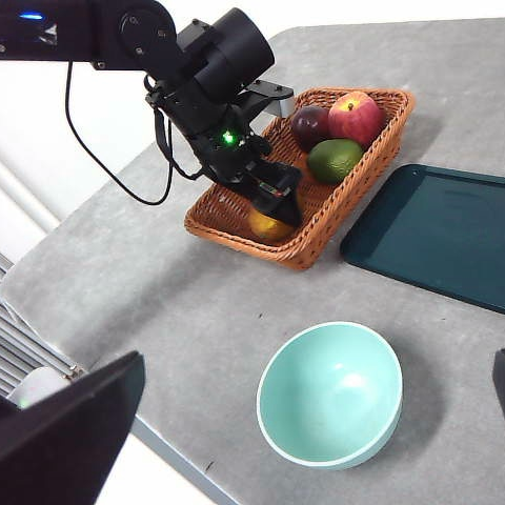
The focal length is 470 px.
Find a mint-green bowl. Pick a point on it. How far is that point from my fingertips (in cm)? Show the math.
Where the fingertips would meet: at (322, 365), depth ≈ 12.3 cm
Mint-green bowl: at (331, 395), depth ≈ 42.0 cm
Forward = object depth − fingertip depth = 42.0 − 12.3 = 29.7 cm
Right of the fingertips ≈ 1.1 cm
Down from the fingertips ≈ 9.8 cm
Straight-line distance = √(forward² + right² + down²) = √(29.7² + 1.1² + 9.8²) = 31.3 cm
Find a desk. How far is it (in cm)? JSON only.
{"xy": [479, 390], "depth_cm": 38.8}
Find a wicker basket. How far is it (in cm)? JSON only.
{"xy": [312, 240], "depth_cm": 51.6}
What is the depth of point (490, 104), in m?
0.623
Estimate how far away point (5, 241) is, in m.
1.356
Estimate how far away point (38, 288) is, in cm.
69.8
